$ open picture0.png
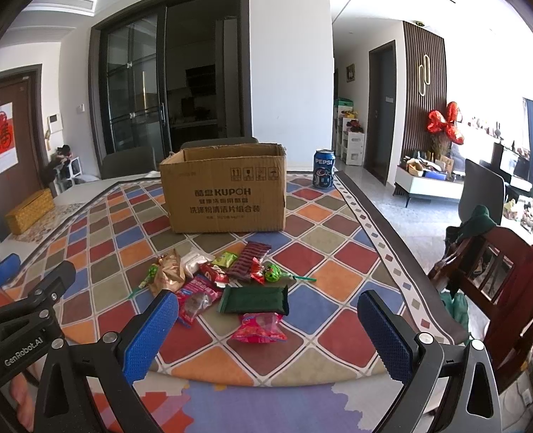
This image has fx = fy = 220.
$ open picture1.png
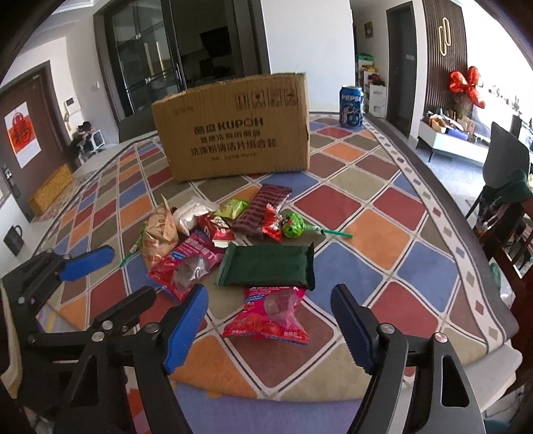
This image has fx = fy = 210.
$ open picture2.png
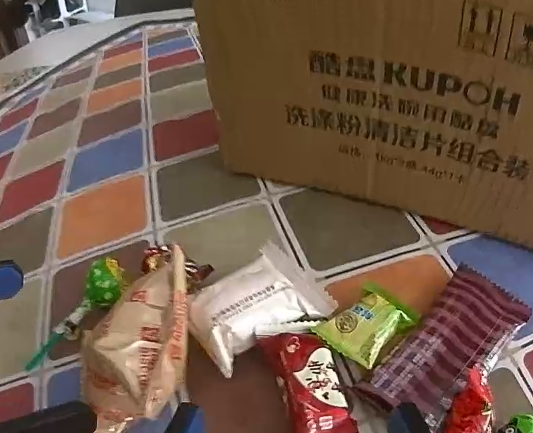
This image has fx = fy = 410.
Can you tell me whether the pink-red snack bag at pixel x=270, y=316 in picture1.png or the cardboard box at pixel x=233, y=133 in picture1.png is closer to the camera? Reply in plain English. The pink-red snack bag is closer to the camera.
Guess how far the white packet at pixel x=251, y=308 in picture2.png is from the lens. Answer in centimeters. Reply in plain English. Roughly 16.7 cm.
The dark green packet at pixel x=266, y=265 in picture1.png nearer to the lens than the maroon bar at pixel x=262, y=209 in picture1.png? yes
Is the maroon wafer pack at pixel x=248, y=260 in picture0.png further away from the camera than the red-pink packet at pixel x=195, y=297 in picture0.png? yes
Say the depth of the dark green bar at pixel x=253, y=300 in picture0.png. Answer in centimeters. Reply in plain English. It's roughly 26.9 cm from the lens.
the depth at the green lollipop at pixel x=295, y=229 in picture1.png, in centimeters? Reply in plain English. The depth is 20.7 cm.
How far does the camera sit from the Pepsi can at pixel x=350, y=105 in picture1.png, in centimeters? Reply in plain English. Somewhere near 40.7 cm.
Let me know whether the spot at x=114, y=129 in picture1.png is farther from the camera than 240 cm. no
